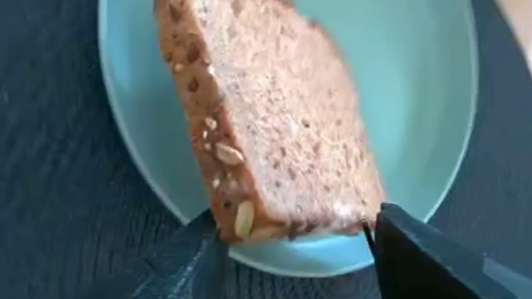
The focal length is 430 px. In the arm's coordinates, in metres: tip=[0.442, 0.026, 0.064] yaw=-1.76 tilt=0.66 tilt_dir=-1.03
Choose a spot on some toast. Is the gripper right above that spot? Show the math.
Toast: at (267, 129)
Spot straight below the gripper: (297, 220)
Offset right in the image ≈ -0.005 m
Offset up in the image ≈ 0.023 m
Image right, in the arm's axes = (cos(yaw), sin(yaw)) = (cos(-1.76), sin(-1.76)) = (-0.188, -0.982)
Image up, in the arm's axes = (-sin(yaw), cos(yaw)) = (0.982, -0.188)
Move = offset right * image right + offset up * image up = -0.005 * (-0.188, -0.982) + 0.023 * (0.982, -0.188) = (0.024, 0.001) m
Goal = tip + move = (0.442, 0.026) + (0.024, 0.001) = (0.466, 0.027) m
Distance to move = sqrt(0.024^2 + 0.001^2) = 0.024 m
Lined up (within 0.02 m)? 0.024 >= 0.02, so no
